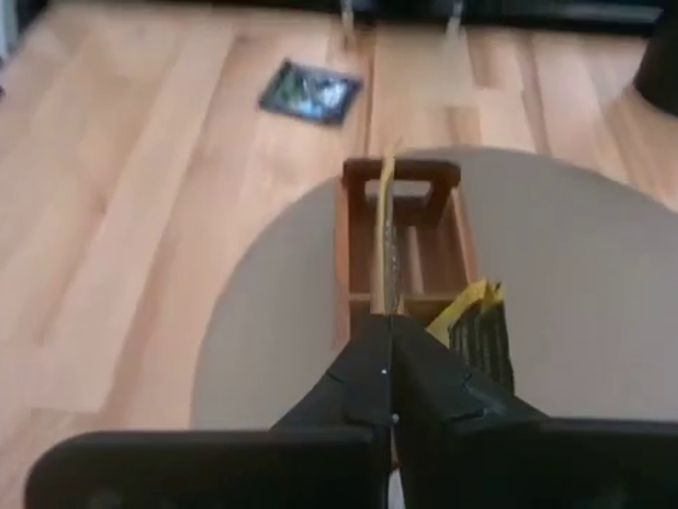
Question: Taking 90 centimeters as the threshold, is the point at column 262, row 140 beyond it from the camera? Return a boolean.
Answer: false

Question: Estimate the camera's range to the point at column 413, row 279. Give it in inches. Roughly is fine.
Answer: around 11 inches

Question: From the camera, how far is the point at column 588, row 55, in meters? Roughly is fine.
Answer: around 0.45 meters

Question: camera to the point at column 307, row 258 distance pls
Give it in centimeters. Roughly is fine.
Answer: around 31 centimeters

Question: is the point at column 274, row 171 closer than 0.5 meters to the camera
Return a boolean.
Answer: true

